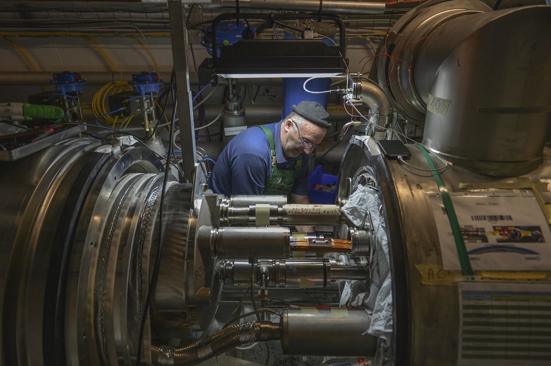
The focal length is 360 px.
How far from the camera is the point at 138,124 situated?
8.36ft

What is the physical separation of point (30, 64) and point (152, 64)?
0.89 meters

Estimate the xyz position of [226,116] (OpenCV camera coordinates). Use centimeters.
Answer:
(-33, -44, 242)

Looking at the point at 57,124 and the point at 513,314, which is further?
the point at 57,124

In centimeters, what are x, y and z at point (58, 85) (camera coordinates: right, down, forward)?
(-126, -57, 210)

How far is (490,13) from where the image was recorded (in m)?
0.88

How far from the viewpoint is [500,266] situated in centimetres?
82

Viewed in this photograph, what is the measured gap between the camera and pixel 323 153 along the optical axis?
104 inches

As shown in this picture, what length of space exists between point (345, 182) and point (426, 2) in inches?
37.2

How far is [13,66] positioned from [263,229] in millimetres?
2683

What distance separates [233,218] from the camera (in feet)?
3.86

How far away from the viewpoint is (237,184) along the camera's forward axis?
6.48ft

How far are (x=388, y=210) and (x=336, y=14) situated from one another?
116 centimetres

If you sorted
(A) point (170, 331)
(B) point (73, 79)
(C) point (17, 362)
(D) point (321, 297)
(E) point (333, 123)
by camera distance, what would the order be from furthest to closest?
1. (E) point (333, 123)
2. (B) point (73, 79)
3. (D) point (321, 297)
4. (A) point (170, 331)
5. (C) point (17, 362)

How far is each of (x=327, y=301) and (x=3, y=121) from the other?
4.12 feet

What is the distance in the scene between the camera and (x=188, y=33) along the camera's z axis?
1.24 m

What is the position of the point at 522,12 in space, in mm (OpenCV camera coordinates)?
(556, -385, 814)

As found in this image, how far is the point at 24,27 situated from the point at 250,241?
8.35 ft

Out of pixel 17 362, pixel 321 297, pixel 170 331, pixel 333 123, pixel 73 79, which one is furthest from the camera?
pixel 333 123

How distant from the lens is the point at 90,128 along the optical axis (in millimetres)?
2654

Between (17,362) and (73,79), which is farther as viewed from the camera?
(73,79)

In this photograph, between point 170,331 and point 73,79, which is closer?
point 170,331

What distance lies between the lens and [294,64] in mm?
1113
